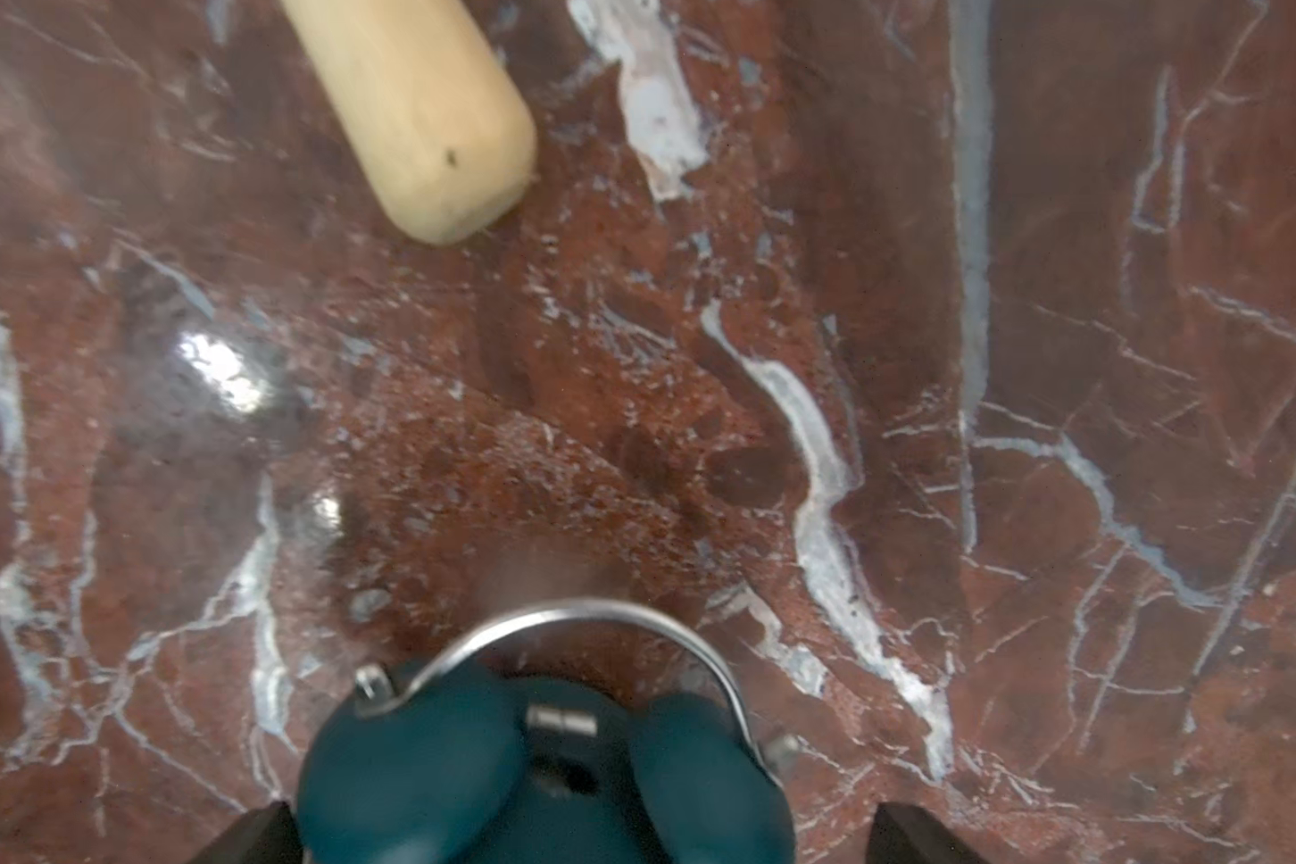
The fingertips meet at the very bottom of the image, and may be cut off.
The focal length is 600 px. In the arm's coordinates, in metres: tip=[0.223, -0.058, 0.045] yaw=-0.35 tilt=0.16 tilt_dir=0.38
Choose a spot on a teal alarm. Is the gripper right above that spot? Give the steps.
Teal alarm: at (539, 837)
Going straight down, the gripper lands at: (580, 837)
Offset right in the image ≈ -0.007 m
Offset up in the image ≈ 0.004 m
Image right, in the arm's axes = (cos(yaw), sin(yaw)) = (cos(-0.35), sin(-0.35)) = (0.939, -0.343)
Image up, in the arm's axes = (-sin(yaw), cos(yaw)) = (0.343, 0.939)
Move = offset right × image right + offset up × image up = -0.007 × (0.939, -0.343) + 0.004 × (0.343, 0.939) = (-0.005, 0.006) m
New position = tip + move = (0.223, -0.058) + (-0.005, 0.006) = (0.218, -0.052) m
Length of the move = √((-0.005)² + 0.006²) = 0.008 m
Lined up (within 0.02 m)? 0.008 < 0.02, so yes
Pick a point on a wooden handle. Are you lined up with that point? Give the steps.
Wooden handle: at (426, 101)
Going straight down, the gripper lands at: (580, 837)
Offset right in the image ≈ -0.016 m
Offset up in the image ≈ 0.097 m
Image right, in the arm's axes = (cos(yaw), sin(yaw)) = (cos(-0.35), sin(-0.35)) = (0.939, -0.343)
Image up, in the arm's axes = (-sin(yaw), cos(yaw)) = (0.343, 0.939)
Move = offset right × image right + offset up × image up = -0.016 × (0.939, -0.343) + 0.097 × (0.343, 0.939) = (0.018, 0.097) m
New position = tip + move = (0.223, -0.058) + (0.018, 0.097) = (0.241, 0.039) m
Length of the move = √(0.018² + 0.097²) = 0.099 m
Lined up (within 0.02 m)? 0.099 ≥ 0.02, so no
